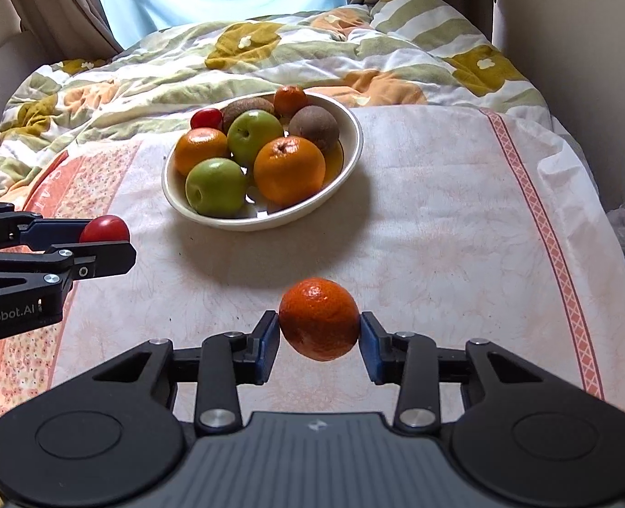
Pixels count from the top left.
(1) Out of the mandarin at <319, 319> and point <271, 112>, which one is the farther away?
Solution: Point <271, 112> is further.
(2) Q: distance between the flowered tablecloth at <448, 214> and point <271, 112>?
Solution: Just about 0.213 meters.
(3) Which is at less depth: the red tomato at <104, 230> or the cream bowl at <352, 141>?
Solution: Going with the red tomato.
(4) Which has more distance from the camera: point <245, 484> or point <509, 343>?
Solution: Point <509, 343> is farther.
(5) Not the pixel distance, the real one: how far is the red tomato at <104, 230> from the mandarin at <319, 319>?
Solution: I'd say 0.131 meters.
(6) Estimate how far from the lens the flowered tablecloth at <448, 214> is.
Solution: The depth is 0.284 meters.
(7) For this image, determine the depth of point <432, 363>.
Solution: Its depth is about 0.081 meters.
